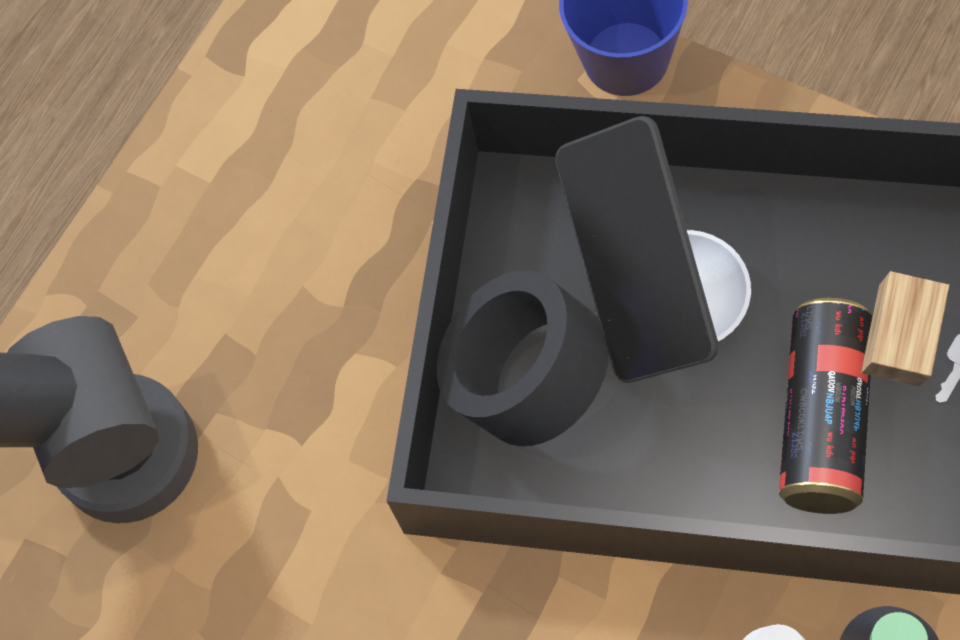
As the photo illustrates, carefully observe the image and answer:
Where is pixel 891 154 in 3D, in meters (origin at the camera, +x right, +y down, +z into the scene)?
(0.281, -0.113, 1.182)

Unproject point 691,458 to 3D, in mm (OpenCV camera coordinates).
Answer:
(141, 92, 1155)

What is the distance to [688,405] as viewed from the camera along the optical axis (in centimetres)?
117.0

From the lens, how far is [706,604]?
44.04 inches

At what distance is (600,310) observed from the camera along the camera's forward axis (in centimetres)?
112.7

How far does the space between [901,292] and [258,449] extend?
444 mm

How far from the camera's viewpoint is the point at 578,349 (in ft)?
3.621

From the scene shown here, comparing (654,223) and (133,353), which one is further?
(133,353)

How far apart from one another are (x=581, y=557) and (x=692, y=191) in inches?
10.94

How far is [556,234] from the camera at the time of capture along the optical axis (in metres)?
1.230

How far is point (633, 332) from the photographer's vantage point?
43.87 inches

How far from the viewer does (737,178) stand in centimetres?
123.2

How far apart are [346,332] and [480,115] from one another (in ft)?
0.589

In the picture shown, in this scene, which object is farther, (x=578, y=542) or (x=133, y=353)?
(x=133, y=353)

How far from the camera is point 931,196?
121.1cm

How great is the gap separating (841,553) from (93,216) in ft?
1.956

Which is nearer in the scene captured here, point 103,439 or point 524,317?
point 103,439
